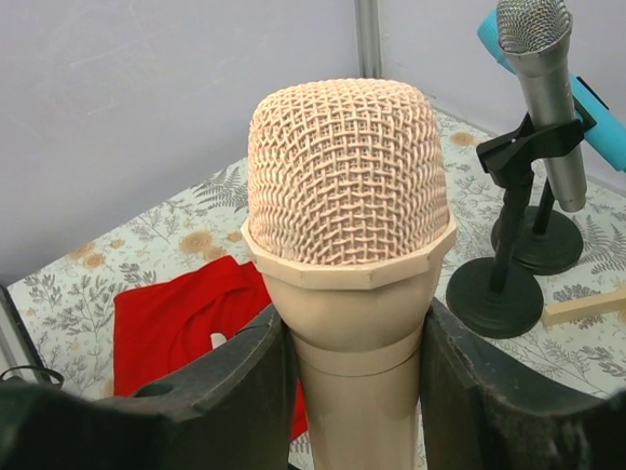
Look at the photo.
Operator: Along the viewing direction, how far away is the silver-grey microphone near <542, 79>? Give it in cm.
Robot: About 32.0 cm
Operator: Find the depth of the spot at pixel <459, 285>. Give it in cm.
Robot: About 53.4 cm
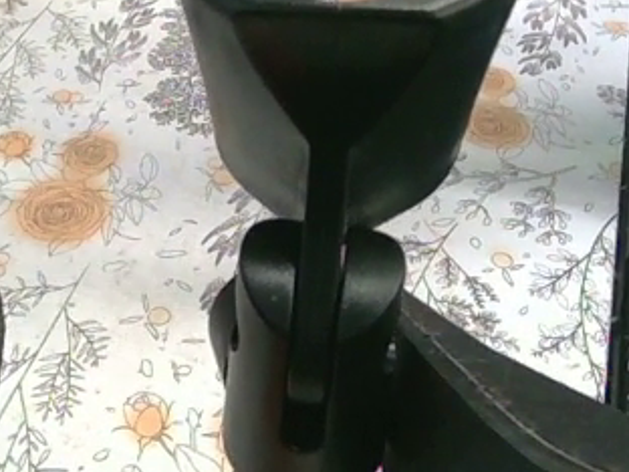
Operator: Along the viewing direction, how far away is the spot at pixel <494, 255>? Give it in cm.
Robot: About 38.7 cm
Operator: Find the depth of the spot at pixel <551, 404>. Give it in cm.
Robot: About 9.5 cm
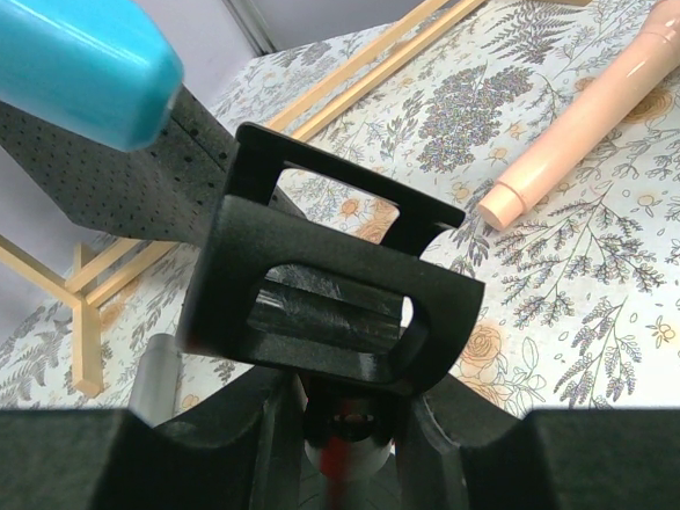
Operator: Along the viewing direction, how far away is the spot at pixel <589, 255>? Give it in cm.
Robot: About 29.7 cm
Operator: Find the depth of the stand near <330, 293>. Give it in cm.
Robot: About 9.8 cm
